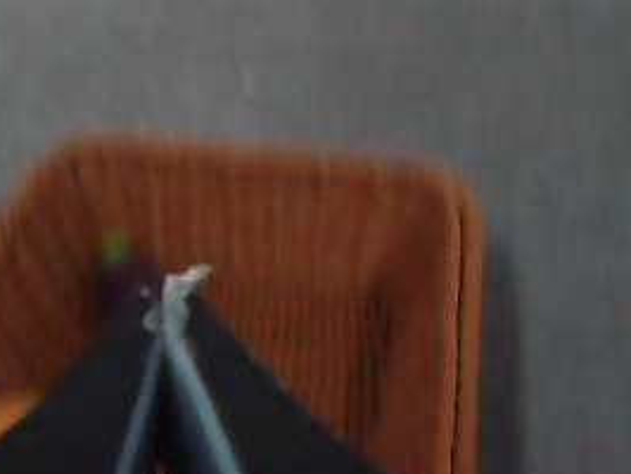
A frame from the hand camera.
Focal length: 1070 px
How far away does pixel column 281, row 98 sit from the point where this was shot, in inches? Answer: 24.8 inches.
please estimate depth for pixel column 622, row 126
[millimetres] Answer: 615 millimetres.
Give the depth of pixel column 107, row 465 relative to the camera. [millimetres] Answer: 89 millimetres.
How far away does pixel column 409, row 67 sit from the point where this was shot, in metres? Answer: 0.662 metres.
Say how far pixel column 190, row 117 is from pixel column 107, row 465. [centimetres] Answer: 53.0 centimetres.
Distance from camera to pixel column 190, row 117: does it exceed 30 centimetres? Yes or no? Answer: Yes.
